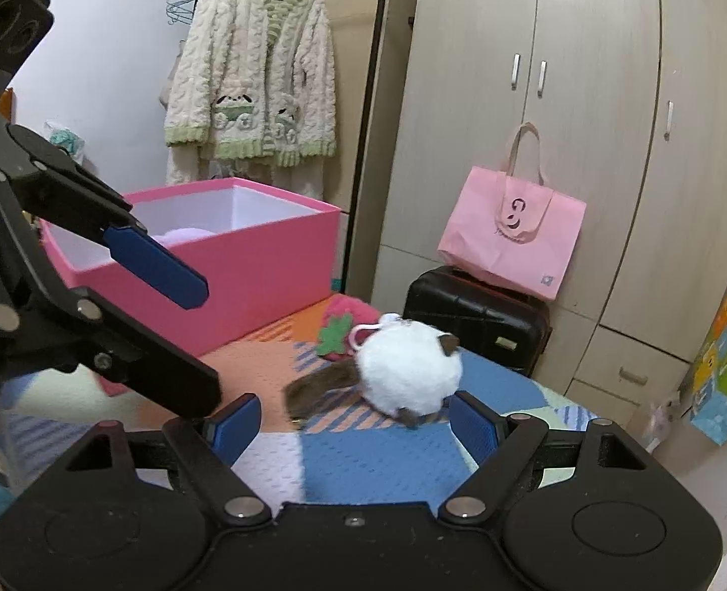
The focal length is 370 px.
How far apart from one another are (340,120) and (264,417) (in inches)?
46.95

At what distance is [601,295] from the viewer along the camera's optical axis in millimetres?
866

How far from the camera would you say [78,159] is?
3.357 ft

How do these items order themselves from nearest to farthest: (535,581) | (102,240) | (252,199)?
(535,581) < (102,240) < (252,199)

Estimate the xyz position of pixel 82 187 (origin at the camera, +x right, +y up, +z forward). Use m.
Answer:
(-0.123, 0.050, 0.126)

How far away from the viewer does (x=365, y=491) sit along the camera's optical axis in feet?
0.710

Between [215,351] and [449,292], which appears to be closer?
[215,351]

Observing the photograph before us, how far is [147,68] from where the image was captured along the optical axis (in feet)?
3.730

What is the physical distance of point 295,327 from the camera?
38.2cm

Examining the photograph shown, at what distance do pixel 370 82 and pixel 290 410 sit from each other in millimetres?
801

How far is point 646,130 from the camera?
67.0cm

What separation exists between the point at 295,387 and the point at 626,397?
1.077 m

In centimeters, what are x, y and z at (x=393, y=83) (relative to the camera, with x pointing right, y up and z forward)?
(11.2, 76.0, 118.6)

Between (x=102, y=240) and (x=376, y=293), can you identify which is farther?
(x=376, y=293)

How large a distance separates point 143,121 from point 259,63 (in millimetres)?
695

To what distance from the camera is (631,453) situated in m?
0.066

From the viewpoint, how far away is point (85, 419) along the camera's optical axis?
21.2 centimetres

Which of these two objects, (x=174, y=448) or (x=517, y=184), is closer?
(x=174, y=448)

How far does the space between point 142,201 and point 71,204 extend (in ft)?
1.059

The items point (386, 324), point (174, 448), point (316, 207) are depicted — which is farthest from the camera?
point (316, 207)

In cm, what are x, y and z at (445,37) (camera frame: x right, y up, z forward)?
(23.5, 73.2, 85.8)

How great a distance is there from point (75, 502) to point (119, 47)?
1660 mm

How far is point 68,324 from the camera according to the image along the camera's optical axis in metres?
0.067
